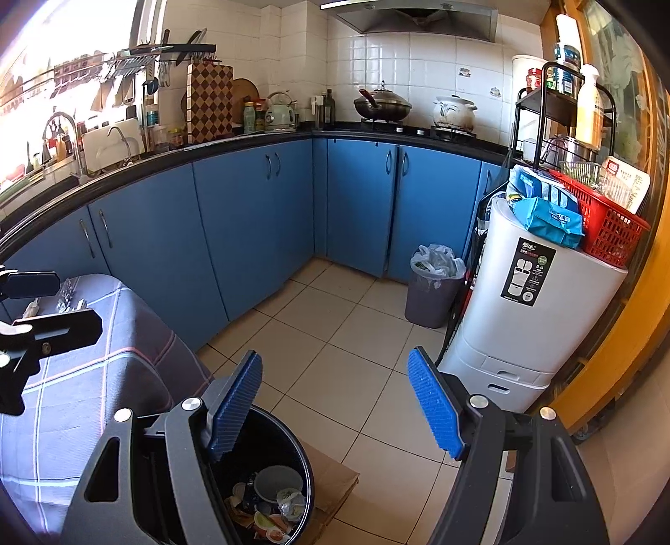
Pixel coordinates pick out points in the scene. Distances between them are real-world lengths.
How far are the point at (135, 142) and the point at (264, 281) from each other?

approximately 944 mm

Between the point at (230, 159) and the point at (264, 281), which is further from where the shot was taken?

the point at (264, 281)

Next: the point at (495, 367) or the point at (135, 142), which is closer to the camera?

the point at (495, 367)

